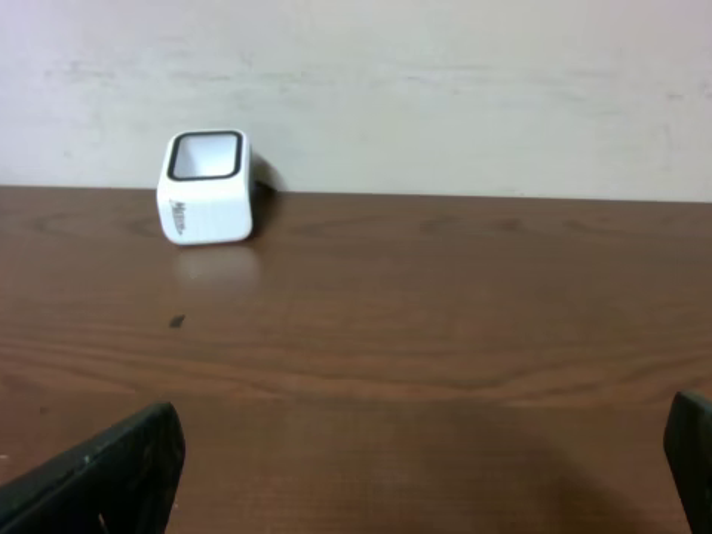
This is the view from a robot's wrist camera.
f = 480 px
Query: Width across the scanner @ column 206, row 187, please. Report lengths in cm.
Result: 8.6
